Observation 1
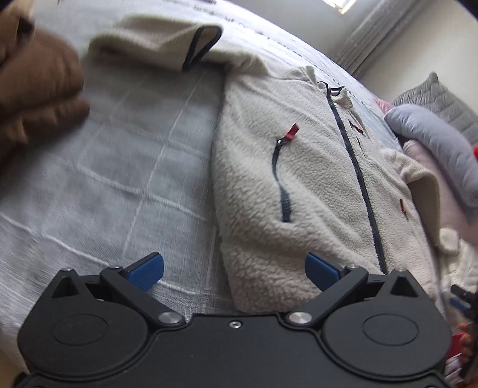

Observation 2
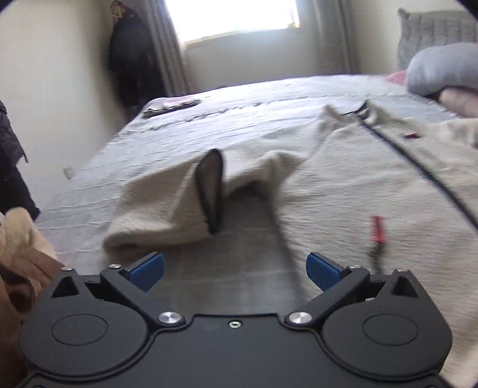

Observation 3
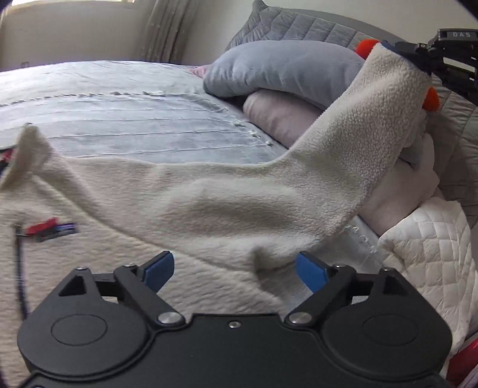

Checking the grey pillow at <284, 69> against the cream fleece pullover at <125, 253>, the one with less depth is the cream fleece pullover.
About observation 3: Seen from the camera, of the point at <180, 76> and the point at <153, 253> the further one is the point at <180, 76>.
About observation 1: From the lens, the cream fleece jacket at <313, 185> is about 24.9cm away.
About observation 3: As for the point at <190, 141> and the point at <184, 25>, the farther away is the point at <184, 25>.
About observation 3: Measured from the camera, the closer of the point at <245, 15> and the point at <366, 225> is the point at <366, 225>.
